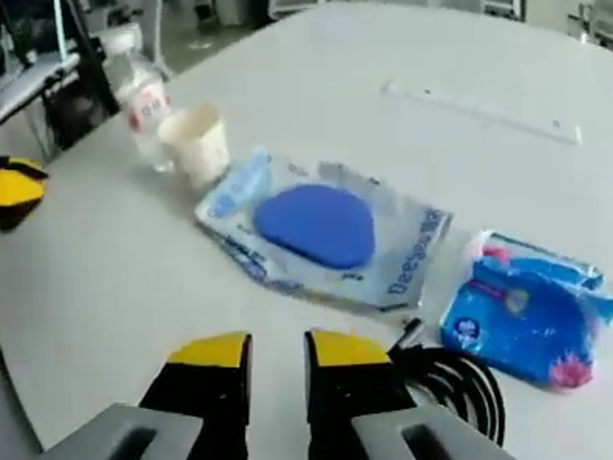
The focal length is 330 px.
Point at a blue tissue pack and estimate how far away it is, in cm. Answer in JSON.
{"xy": [531, 311], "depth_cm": 15.7}
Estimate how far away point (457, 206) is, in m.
0.255
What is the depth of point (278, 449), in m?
0.149
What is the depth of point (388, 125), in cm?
36.5
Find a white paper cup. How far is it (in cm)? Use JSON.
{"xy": [184, 128], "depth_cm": 33.1}
